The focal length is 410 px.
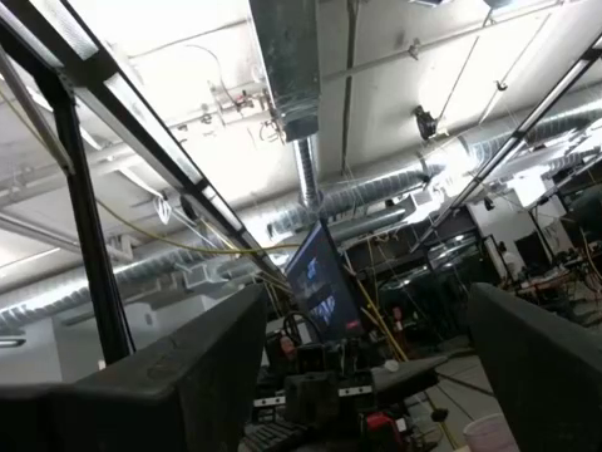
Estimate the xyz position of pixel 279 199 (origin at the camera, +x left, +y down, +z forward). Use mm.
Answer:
(225, -294, 4477)

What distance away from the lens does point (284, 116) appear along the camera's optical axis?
2572 mm

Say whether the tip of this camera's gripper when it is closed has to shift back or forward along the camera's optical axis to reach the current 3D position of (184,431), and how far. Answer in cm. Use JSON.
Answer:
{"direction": "back", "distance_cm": 4.7}

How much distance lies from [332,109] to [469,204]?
9.311 ft

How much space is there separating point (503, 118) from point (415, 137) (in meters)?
1.057

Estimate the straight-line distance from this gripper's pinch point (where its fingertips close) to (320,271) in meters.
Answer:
1.284

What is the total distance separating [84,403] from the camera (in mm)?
41

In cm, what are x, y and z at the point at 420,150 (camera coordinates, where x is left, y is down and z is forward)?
(-139.6, -87.9, 459.8)

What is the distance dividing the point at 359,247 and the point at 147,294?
8.707ft

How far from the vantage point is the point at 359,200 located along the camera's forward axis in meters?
4.642

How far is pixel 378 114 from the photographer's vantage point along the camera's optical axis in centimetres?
378.1

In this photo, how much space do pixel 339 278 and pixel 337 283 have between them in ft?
0.075

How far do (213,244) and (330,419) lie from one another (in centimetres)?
386.9

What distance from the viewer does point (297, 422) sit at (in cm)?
56.2

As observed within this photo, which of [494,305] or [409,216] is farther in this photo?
[409,216]

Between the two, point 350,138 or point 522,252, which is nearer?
point 350,138

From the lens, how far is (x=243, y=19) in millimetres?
2362

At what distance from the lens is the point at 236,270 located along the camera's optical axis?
496.0 centimetres

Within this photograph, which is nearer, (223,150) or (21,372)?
(223,150)

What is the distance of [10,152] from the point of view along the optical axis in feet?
9.397

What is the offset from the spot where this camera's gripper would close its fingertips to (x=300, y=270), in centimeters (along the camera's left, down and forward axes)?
(1.8, 15.3, 146.7)

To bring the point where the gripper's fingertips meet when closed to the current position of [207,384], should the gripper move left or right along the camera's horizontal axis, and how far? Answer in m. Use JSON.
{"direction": "left", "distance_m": 0.035}

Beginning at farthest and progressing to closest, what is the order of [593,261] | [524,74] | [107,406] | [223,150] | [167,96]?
[593,261] > [524,74] > [223,150] > [167,96] > [107,406]

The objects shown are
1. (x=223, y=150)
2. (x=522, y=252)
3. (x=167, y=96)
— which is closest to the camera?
(x=167, y=96)

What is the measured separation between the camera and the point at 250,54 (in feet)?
8.598

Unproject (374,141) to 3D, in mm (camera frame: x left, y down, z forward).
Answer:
(-776, -885, 4195)

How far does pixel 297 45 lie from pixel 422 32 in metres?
1.415
